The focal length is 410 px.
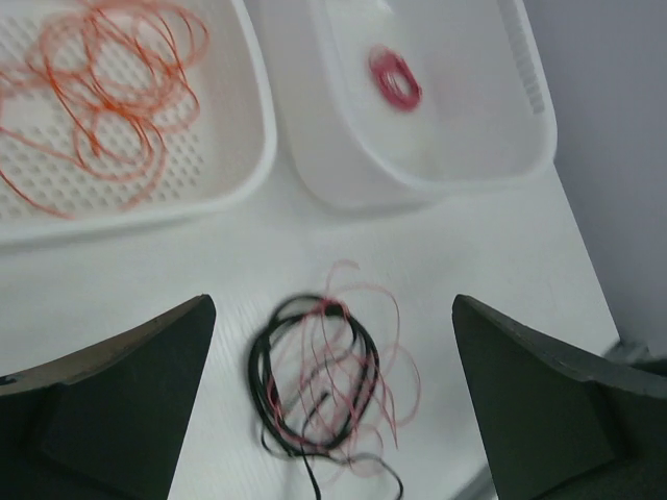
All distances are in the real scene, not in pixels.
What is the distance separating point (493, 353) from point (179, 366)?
0.089 metres

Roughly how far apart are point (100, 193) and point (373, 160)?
22.8 centimetres

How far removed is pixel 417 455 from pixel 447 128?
40.9 cm

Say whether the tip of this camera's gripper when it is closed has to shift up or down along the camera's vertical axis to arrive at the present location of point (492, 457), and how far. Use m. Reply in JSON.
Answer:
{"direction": "down", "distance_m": 0.039}

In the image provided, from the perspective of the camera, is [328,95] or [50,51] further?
[50,51]

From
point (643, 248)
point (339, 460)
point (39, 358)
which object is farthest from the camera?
point (643, 248)

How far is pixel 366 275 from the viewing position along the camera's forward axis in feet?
1.515

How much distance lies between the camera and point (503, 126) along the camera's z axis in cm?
47.9

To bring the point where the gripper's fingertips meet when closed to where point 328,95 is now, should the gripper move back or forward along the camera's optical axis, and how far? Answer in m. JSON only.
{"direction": "forward", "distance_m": 0.157}

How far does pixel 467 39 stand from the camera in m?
0.504

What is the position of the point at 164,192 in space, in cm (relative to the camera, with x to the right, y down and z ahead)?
(-15.5, -5.8, 36.6)

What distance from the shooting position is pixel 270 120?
0.339 meters

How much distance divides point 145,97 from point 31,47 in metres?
0.090

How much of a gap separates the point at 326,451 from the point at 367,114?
0.384m

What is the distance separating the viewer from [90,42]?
0.358 meters

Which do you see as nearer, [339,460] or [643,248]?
[339,460]

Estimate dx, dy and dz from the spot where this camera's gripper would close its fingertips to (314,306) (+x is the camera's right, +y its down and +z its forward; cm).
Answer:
(-2.1, 3.5, 27.2)

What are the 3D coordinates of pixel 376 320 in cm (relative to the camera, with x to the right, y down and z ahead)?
(4.5, 7.1, 45.7)

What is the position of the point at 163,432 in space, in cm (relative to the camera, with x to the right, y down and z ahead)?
(-4.6, 4.7, 10.7)

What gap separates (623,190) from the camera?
683 mm

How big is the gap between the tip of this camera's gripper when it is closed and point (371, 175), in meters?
0.202

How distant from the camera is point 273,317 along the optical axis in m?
0.397

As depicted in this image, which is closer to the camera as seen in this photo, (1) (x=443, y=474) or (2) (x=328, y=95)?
(2) (x=328, y=95)

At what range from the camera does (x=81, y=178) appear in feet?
1.098

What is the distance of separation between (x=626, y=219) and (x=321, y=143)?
24.02 inches

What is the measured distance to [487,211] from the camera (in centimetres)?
58.5

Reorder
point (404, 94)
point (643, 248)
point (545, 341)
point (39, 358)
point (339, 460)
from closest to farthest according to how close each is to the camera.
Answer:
point (545, 341), point (39, 358), point (339, 460), point (404, 94), point (643, 248)
